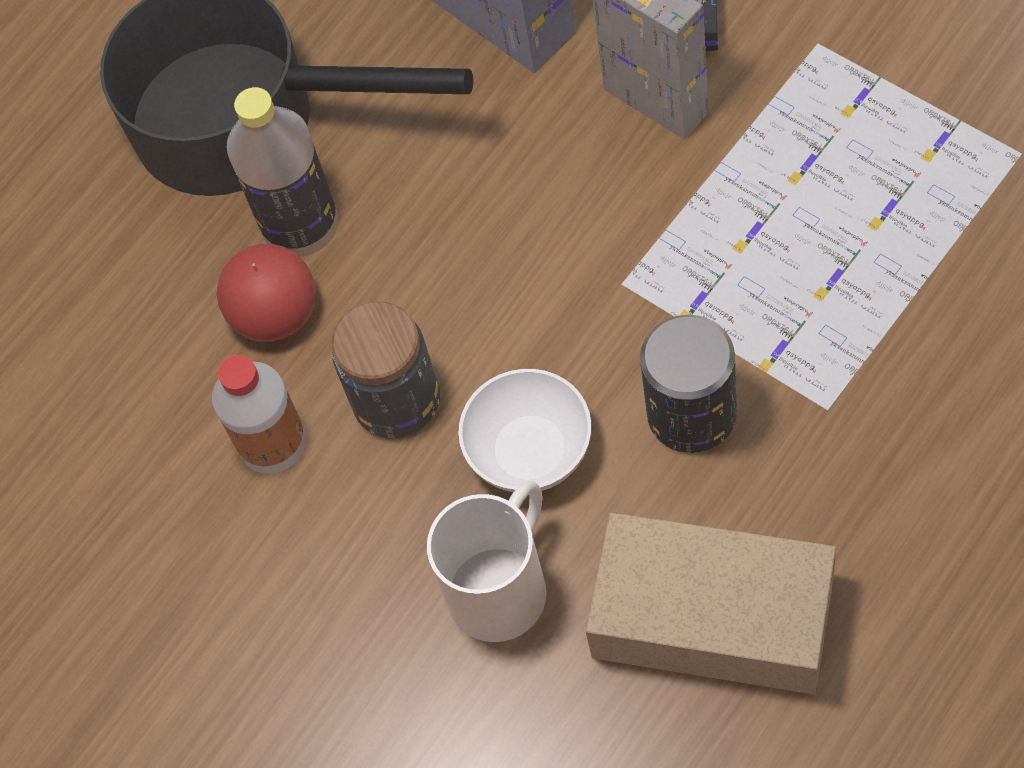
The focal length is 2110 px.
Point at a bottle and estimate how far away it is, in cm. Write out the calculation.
Position in the image: (281, 175)
Endpoints: (241, 186), (317, 156)
Span in the image = sqrt((317 - 241)^2 + (186 - 156)^2) = 82 px
True span: about 6.8 cm
Distance from the camera = focal length * true span / span in the image = 2110 * 6.8 / 82 = 175.0 cm
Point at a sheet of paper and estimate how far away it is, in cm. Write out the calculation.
Position in the image: (823, 223)
Endpoints: (731, 150), (917, 291)
Span in the image = sqrt((917 - 731)^2 + (291 - 150)^2) = 233 px
True span: about 21.0 cm
Distance from the camera = focal length * true span / span in the image = 2110 * 21.0 / 233 = 190.2 cm
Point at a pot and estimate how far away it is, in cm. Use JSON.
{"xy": [203, 75], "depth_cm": 194.5}
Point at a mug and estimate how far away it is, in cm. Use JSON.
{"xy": [488, 558], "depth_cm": 170.2}
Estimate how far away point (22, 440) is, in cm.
180.2
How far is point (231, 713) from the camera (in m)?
1.672
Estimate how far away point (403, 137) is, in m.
1.895
